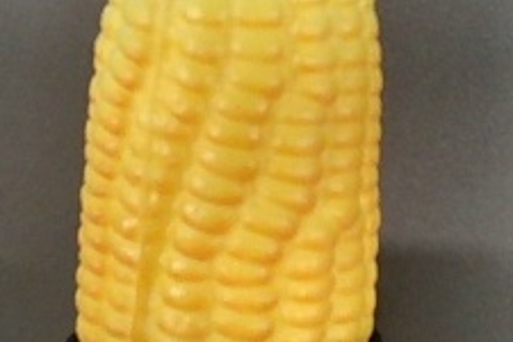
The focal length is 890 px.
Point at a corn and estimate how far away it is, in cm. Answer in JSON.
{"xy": [229, 197], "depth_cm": 11.8}
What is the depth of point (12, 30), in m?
0.149
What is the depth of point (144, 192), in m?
0.120
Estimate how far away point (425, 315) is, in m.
0.161
